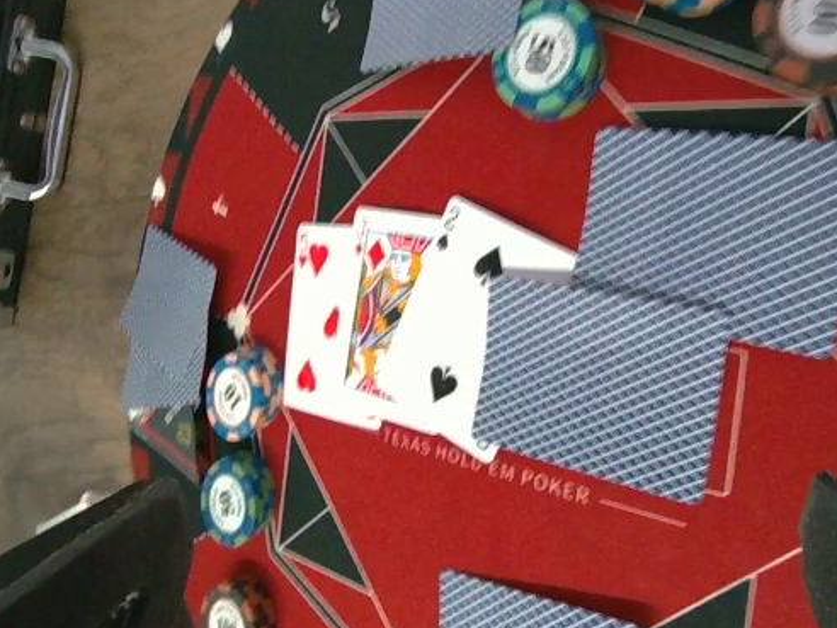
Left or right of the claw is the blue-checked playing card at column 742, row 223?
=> Right for the blue-checked playing card at column 742, row 223.
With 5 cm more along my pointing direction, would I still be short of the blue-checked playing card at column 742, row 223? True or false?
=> true
